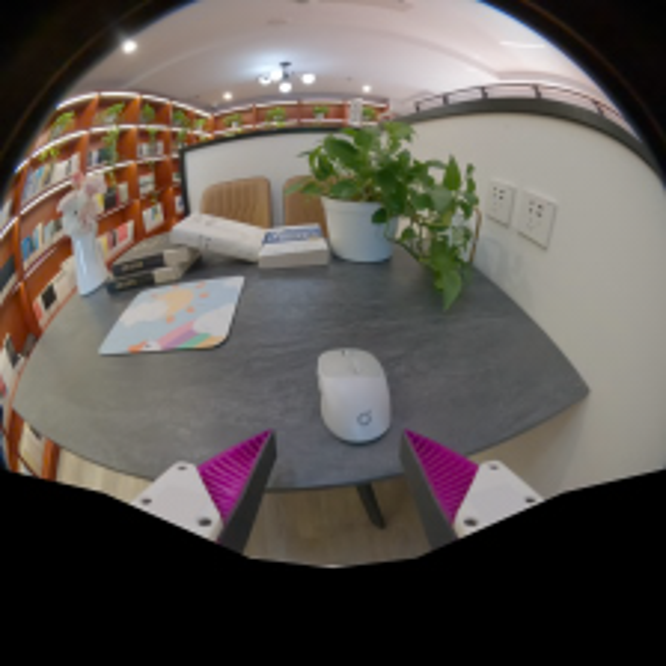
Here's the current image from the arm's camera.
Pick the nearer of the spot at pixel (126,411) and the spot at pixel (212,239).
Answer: spot at pixel (126,411)
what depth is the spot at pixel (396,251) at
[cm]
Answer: 58.2
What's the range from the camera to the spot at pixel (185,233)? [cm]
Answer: 45.1
